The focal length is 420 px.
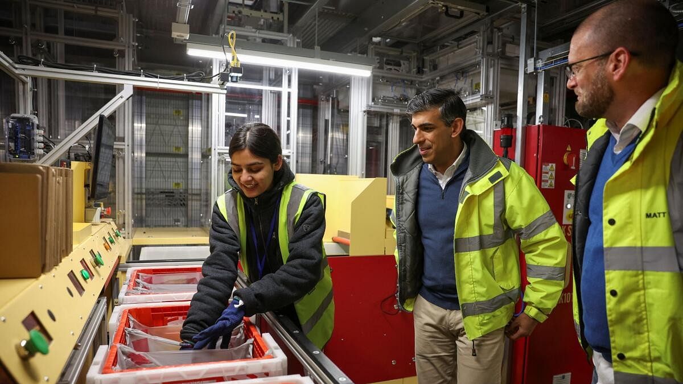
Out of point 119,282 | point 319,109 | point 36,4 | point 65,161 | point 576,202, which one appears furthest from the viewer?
point 319,109

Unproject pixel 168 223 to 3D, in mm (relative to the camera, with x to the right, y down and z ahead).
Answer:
(-2262, 417, 5531)

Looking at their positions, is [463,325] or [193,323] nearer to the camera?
[193,323]

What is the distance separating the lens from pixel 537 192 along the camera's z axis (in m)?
1.78

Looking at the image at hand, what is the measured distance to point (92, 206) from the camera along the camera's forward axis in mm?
2721

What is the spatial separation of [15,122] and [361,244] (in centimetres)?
257

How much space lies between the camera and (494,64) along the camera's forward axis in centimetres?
418

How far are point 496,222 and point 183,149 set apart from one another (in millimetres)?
4937

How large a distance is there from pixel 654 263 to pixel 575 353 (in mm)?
2457

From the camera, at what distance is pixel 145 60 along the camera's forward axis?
627cm

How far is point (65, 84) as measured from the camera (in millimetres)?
4570

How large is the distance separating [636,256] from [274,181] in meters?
1.17

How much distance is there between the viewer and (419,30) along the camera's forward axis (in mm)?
4824

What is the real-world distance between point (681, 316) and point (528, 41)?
8.51ft

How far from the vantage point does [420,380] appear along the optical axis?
6.67ft

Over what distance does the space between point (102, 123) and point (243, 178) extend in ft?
5.01

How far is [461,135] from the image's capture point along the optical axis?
6.56 ft

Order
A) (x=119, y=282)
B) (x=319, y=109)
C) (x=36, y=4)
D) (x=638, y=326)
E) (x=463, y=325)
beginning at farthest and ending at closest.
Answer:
(x=319, y=109) → (x=36, y=4) → (x=119, y=282) → (x=463, y=325) → (x=638, y=326)

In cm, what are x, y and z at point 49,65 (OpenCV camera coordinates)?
(-224, -97, 323)

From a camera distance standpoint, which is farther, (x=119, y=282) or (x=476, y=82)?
(x=476, y=82)

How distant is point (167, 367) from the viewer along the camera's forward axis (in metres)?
1.05

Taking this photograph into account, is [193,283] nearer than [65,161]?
Yes

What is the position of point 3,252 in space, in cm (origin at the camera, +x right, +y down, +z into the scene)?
(-85, 15, 107)
